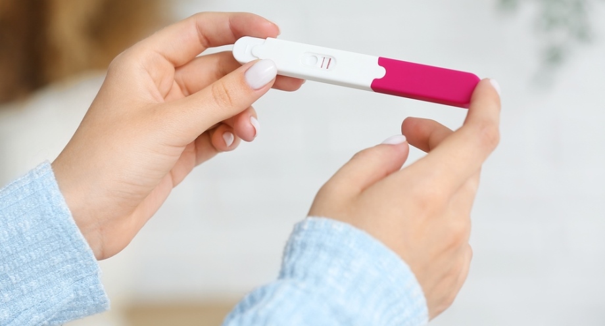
<question>How wide does the hand have to open to take the pink cap of test near 426,83? I need it in centimeters. Leave out the unit.</question>
<answer>1.7</answer>
<question>Which is bigger, really: the pregnancy test near 361,71 or the pink cap of test near 426,83?</question>
<answer>pregnancy test</answer>
<question>How far does the camera sit from the pink cap of test near 426,83? I need it in centimeters. Leave out the unit.</question>
<answer>44.1</answer>
<question>how wide the pregnancy test near 361,71 is? I need it in centimeters. Leave out the unit.</question>
<answer>1.8</answer>
<question>depth from camera for the pregnancy test near 361,71
I need it in centimeters. Leave out the unit.</question>
<answer>45.3</answer>
